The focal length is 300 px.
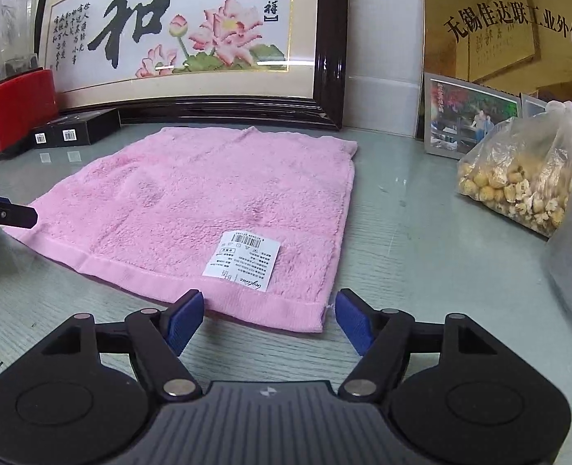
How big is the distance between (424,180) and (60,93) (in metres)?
0.84

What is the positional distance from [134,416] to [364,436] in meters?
0.04

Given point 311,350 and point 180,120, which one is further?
point 180,120

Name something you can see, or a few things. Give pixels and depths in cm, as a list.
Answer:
- paper label (242, 260): 17.9 cm

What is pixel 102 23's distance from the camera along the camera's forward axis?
48.0 centimetres

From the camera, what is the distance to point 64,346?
0.07 metres

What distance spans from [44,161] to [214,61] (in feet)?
1.16

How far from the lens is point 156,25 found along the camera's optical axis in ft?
1.53

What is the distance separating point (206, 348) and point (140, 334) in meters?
0.08

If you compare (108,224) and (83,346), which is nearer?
(83,346)

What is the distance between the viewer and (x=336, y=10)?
1.274 feet

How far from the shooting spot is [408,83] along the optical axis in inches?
18.30

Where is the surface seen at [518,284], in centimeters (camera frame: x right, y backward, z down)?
(18.1, -18.4, 4.1)

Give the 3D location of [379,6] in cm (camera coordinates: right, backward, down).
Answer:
(17.0, -40.6, -39.2)

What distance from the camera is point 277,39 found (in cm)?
43.7

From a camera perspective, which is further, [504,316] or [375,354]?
[504,316]

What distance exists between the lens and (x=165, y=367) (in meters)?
0.06

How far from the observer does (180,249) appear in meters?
0.20
